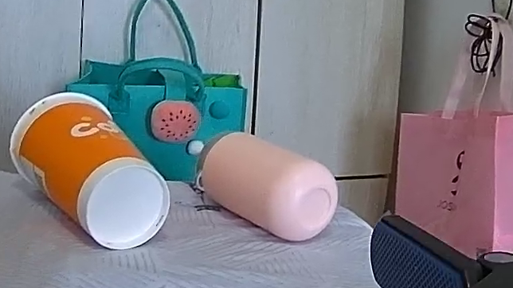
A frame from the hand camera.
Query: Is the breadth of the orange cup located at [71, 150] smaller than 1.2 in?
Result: No.
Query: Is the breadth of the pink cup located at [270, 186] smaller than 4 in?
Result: Yes.
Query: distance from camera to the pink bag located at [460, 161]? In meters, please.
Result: 0.923
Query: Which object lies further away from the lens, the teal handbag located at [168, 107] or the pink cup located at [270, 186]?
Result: teal handbag
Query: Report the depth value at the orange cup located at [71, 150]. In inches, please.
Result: 15.5
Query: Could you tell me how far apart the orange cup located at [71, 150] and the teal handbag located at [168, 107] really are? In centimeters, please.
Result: 53.9
